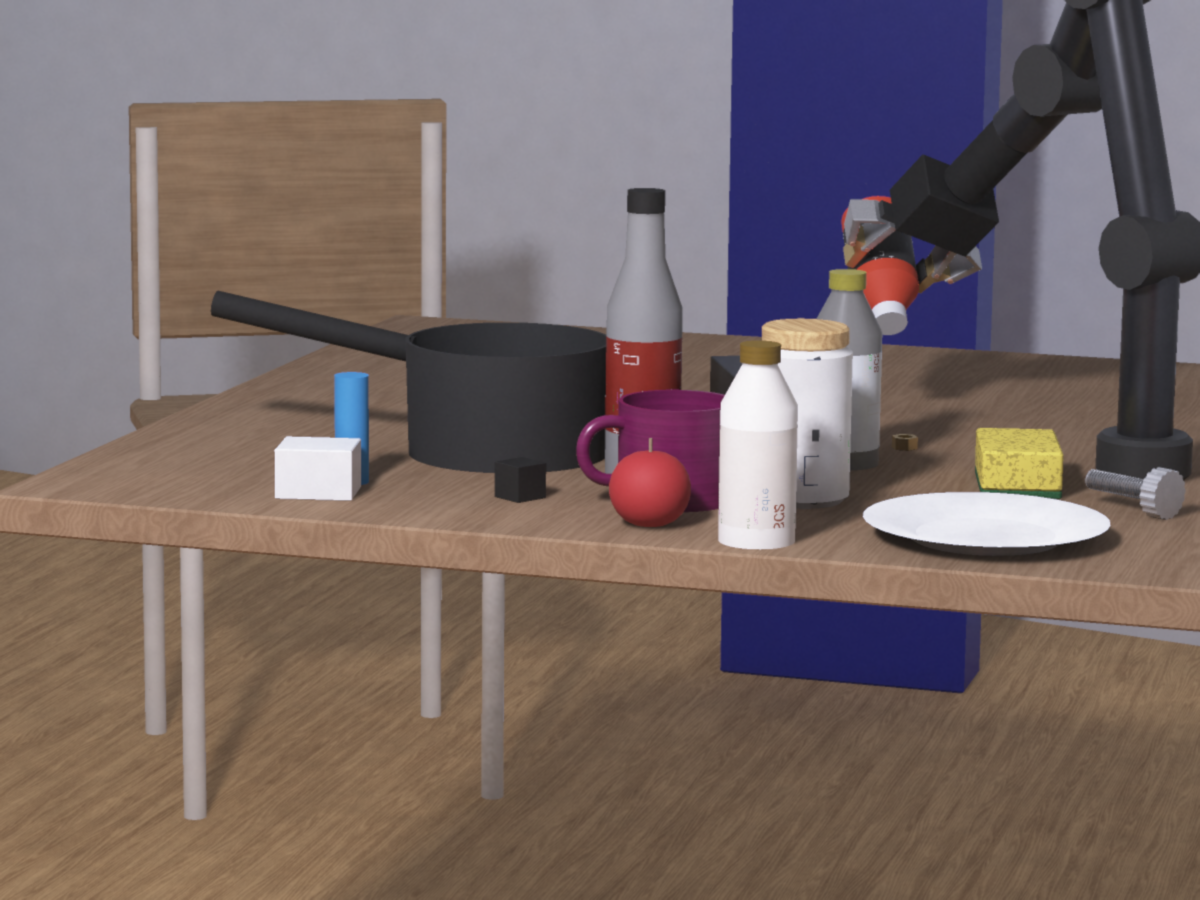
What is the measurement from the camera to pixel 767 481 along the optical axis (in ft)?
8.014

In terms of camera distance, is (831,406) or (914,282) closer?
(831,406)

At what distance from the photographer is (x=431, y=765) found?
4423 mm

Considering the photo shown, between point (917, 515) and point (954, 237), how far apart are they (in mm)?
423

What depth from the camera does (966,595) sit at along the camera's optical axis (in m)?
2.394

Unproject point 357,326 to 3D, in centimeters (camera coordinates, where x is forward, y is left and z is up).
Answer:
(277.9, 20.0, 10.2)

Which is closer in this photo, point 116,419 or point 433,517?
point 433,517

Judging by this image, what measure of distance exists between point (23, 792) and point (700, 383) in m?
1.531

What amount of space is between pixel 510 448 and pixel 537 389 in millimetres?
52

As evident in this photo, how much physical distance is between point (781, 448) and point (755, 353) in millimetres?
71

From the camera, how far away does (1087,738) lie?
457.9cm

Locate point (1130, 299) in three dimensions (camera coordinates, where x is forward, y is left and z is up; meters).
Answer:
(2.679, -0.422, 0.120)

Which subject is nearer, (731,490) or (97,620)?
(731,490)

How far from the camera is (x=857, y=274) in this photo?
8.895 ft

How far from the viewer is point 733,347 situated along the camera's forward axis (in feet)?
10.798

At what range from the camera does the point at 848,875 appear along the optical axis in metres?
4.006

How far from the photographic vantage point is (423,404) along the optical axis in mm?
2724
